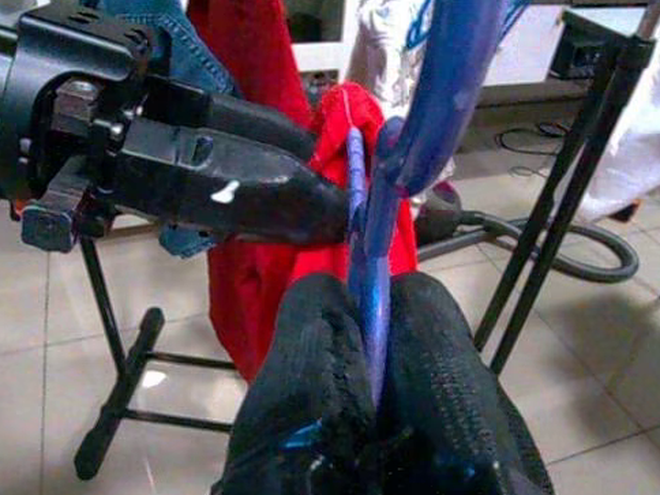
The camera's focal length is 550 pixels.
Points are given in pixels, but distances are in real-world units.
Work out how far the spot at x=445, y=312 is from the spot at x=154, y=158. 9 centimetres
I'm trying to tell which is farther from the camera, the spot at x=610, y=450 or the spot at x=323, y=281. the spot at x=610, y=450
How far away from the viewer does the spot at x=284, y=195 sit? 15 centimetres
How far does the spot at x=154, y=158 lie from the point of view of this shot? 14 centimetres
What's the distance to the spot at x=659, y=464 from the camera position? 101 centimetres
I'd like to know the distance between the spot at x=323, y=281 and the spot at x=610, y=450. 114 centimetres
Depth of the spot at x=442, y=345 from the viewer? 7 centimetres
